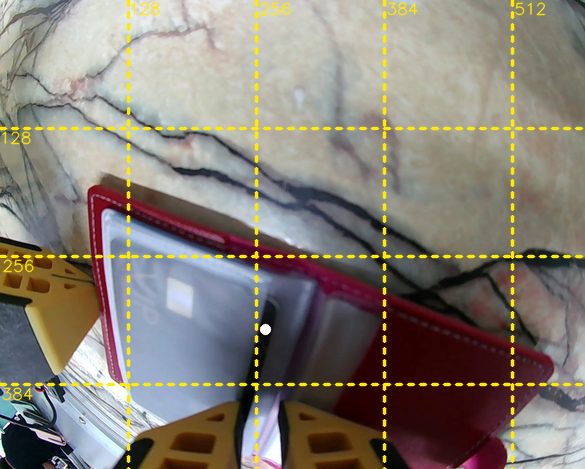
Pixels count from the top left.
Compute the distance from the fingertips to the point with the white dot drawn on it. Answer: about 29 mm
